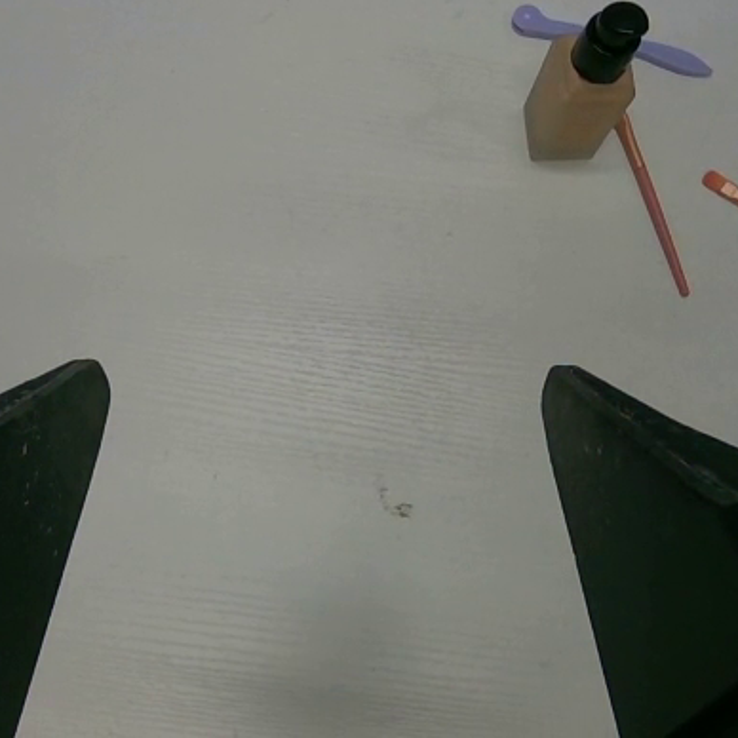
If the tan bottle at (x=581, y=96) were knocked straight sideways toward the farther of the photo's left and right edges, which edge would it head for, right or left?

left

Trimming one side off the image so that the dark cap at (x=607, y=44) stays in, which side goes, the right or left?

left

